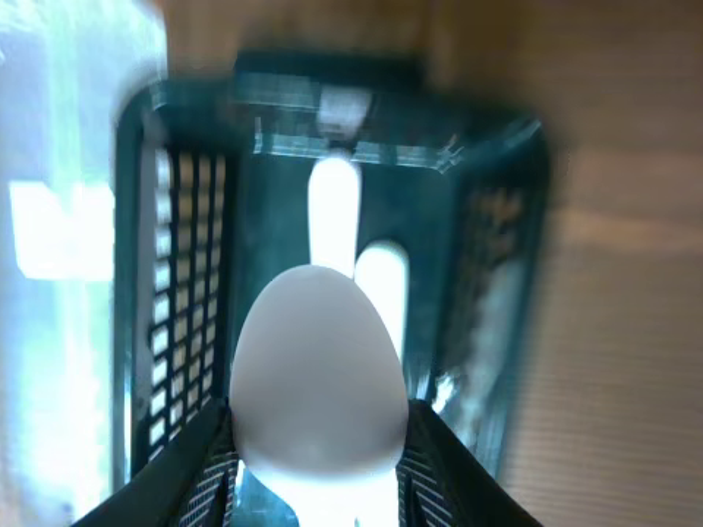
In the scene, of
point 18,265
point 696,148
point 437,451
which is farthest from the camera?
point 18,265

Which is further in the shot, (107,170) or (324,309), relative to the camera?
(107,170)

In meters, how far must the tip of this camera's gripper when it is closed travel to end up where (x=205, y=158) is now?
0.131

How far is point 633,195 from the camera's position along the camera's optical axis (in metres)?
0.217

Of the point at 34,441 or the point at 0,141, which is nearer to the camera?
the point at 0,141

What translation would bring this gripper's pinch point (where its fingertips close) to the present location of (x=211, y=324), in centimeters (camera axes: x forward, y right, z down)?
(11.9, -5.7, -0.7)

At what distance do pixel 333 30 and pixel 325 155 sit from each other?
5.6 centimetres

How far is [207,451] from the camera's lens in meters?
0.072

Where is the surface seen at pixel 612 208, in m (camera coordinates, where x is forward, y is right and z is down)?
(0.218, 0.115, -0.024)

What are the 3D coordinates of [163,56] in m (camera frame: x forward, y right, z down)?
(0.216, -0.089, -0.098)

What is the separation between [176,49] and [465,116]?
15.1 cm

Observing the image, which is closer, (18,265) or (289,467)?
(289,467)

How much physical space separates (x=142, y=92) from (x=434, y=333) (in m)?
0.160

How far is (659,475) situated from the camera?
0.786ft

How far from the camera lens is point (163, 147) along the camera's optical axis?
15.8 cm

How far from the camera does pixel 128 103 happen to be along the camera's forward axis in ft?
0.463

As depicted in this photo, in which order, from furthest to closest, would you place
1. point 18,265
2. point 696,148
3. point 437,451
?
point 18,265 → point 696,148 → point 437,451

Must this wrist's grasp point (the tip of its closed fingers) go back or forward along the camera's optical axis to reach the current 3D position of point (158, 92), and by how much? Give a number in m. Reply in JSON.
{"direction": "forward", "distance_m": 0.048}

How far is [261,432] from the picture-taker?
0.288ft

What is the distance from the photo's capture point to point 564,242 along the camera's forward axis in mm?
223

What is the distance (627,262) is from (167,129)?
202 millimetres

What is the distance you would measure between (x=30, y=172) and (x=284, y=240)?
13.9cm

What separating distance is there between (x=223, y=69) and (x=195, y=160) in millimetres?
64

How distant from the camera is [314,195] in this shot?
0.221 metres

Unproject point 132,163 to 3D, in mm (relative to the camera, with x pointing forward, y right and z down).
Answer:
(143, -68, -31)

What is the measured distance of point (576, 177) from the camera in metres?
0.217

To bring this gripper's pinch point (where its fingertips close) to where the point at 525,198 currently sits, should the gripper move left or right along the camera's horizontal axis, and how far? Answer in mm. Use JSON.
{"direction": "right", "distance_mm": 60}
